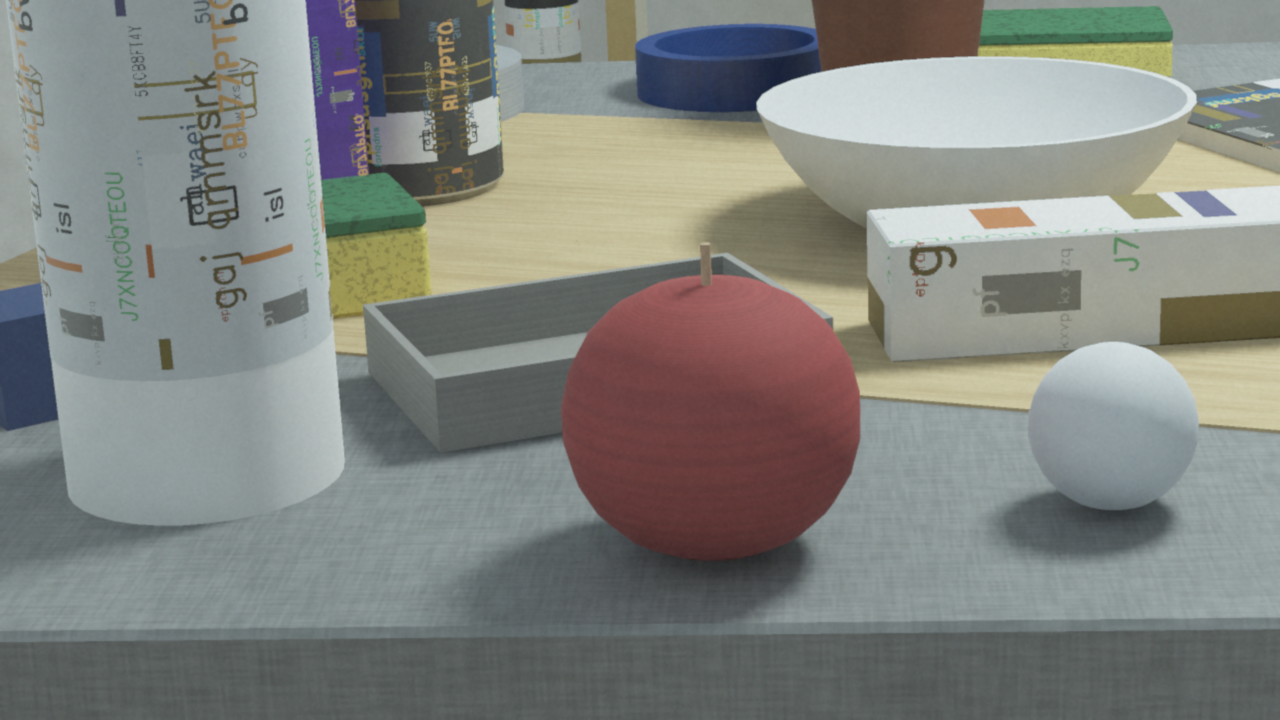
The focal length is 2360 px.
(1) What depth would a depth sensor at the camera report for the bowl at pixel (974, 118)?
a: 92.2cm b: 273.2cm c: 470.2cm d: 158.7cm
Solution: a
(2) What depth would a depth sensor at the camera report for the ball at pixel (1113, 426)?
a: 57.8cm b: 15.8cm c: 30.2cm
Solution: a
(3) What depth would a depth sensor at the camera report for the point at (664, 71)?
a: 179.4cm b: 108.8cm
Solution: b
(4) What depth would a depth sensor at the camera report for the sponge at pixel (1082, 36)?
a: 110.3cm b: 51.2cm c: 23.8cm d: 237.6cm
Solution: a
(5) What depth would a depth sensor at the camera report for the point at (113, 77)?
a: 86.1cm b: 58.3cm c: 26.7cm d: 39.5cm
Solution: b
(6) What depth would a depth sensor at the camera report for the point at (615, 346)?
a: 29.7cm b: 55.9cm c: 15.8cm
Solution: b
